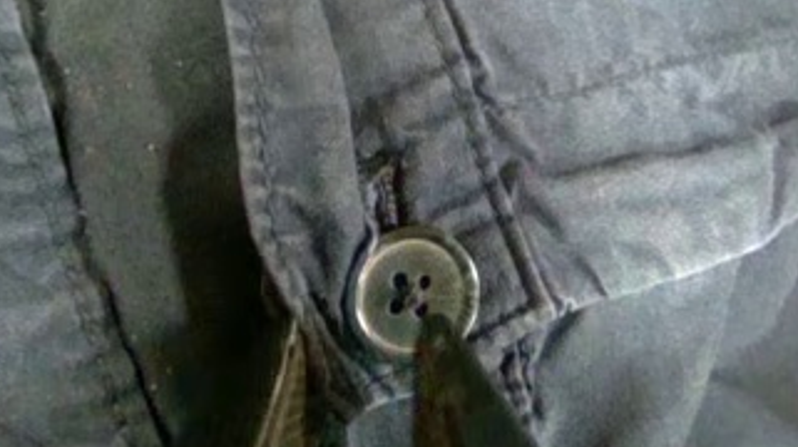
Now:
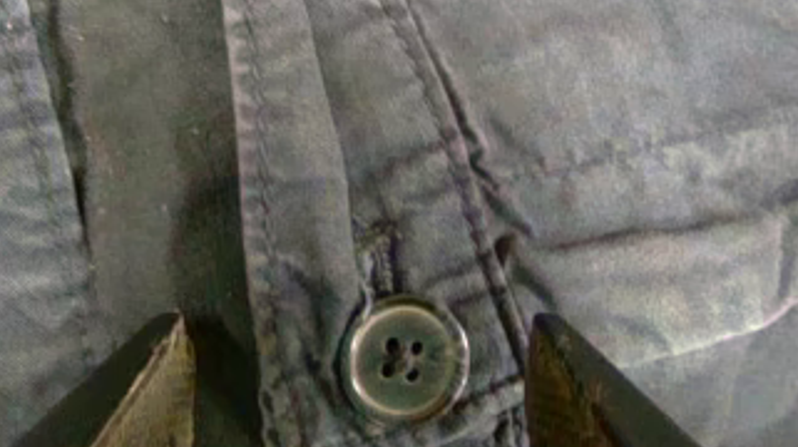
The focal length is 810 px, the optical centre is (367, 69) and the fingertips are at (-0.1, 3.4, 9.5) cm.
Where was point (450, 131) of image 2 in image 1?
[453, 54]
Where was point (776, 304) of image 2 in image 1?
[770, 225]
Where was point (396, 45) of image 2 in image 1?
out of view
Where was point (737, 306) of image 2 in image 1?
[735, 228]
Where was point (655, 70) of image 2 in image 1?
out of view
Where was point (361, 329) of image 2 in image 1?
[368, 264]
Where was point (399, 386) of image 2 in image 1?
[407, 322]
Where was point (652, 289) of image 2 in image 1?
[656, 213]
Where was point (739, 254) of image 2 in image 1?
[737, 176]
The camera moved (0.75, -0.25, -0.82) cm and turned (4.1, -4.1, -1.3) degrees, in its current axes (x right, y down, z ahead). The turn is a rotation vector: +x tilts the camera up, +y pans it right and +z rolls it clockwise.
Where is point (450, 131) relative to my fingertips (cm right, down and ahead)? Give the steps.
Match in image 1: (453, 54)
Lens distortion: small
Without the rotation = (453, 54) rotated by (-4.1, 4.1, 1.3) degrees = (512, 115)
Shift in x = 512 − 450 = 62 px
Pixels from centre = 512 − 367 = 145 px
Depth = (focal length × move right − pixels from centre × move ahead) / shift = (810 × 0.75 − 145 × (-0.82)) / 62 = (607.5 − (-118.9)) / 62 = 726.4 / 62 = 11.7 cm
Right of the camera = (x − centre x) × depth / focal length = (450 − 367) × 11.7 / 810 = 1.2 cm
Down from the camera = (y − centre y) × depth / focal length = (131 − 69) × 11.7 / 810 = 0.9 cm
Offset = (right, down, depth) − fingertips = (1.2, 0.9, 11.7) − (-0.1, 3.4, 9.5) = (1.3, -2.5, 2.2) cm
Between the fingers? no
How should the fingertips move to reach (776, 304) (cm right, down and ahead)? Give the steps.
Match in image 1: (770, 225)
Lens distortion: small
Without the rotation = (770, 225) rotated by (-4.1, 4.1, 1.3) degrees = (848, 304)
Shift in x = 848 − 776 = 72 px
Pixels from centre = 848 − 367 = 481 px
Depth = (focal length × move right − pixels from centre × move ahead) / shift = (810 × 0.75 − 481 × (-0.82)) / 72 = (607.5 − (-394.42)) / 72 = 1001.92 / 72 = 13.9 cm
Right of the camera = (x − centre x) × depth / focal length = (776 − 367) × 13.9 / 810 = 7.0 cm
Down from the camera = (y − centre y) × depth / focal length = (304 − 69) × 13.9 / 810 = 4.0 cm
Offset = (right, down, depth) − fingertips = (7.0, 4.0, 13.9) − (-0.1, 3.4, 9.5) = (7.1, 0.6, 4.4) cm
Between the fingers? no
